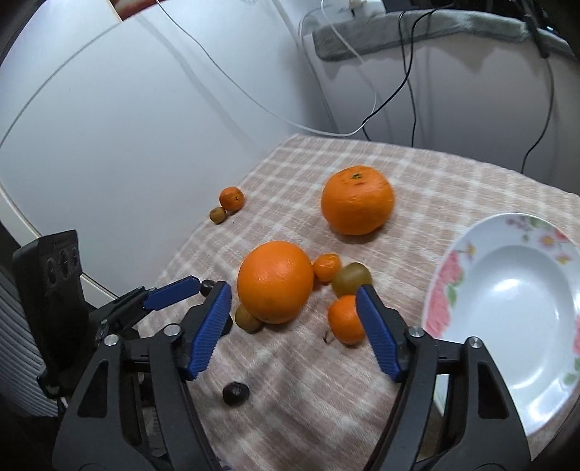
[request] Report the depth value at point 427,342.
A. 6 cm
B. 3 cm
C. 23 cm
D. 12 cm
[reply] A
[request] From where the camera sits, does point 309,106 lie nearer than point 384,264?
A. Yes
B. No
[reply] B
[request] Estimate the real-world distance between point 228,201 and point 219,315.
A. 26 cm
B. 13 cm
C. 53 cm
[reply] A
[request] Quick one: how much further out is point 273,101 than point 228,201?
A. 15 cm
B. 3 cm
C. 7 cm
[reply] C
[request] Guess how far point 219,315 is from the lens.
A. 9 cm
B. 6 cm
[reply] A
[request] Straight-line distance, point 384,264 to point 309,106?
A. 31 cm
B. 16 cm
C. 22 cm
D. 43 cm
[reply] D
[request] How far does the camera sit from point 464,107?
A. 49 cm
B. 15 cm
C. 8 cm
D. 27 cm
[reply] D
